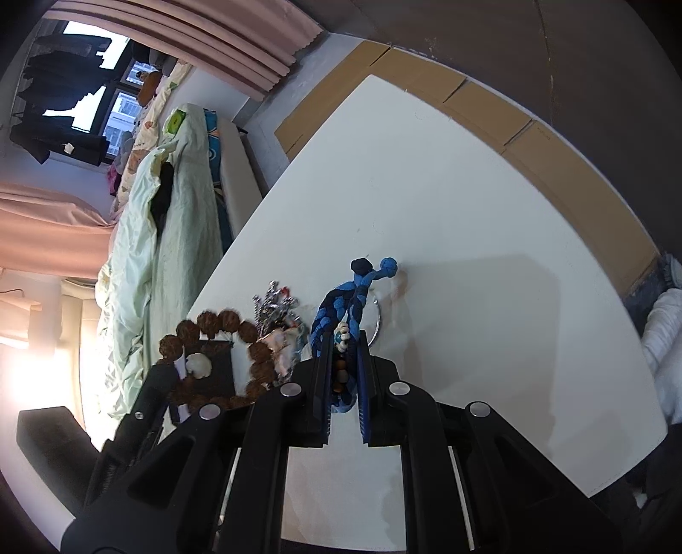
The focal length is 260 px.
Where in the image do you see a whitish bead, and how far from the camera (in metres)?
(200,365), 0.155 metres

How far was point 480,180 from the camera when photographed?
0.445 ft

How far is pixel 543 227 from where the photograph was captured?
10.9cm

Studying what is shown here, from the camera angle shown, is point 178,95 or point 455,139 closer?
point 455,139

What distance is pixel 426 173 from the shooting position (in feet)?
0.53

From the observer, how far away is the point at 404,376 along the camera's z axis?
15.2 centimetres

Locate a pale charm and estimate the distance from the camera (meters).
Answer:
[279, 341], 0.196 meters

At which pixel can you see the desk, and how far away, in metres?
[469,238], 0.138 metres

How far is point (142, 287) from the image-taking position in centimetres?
63.6

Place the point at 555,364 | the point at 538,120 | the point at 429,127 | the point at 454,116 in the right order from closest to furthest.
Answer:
the point at 555,364 < the point at 429,127 < the point at 538,120 < the point at 454,116

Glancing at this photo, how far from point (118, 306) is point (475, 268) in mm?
1010

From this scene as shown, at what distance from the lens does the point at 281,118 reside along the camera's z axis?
1.18 metres

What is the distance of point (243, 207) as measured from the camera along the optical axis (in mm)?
791

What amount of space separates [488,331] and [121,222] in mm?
1507

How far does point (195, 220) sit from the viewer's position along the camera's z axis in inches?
22.89

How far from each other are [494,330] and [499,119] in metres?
0.69

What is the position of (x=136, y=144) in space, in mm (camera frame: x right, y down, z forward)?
(-1364, -851, 1176)

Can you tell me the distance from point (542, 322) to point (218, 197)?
0.88 meters

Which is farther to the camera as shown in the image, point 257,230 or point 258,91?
point 258,91

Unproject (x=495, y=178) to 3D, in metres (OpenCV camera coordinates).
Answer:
(0.091, -0.056, 0.129)

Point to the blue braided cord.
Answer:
[341,307]

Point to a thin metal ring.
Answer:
(378, 321)
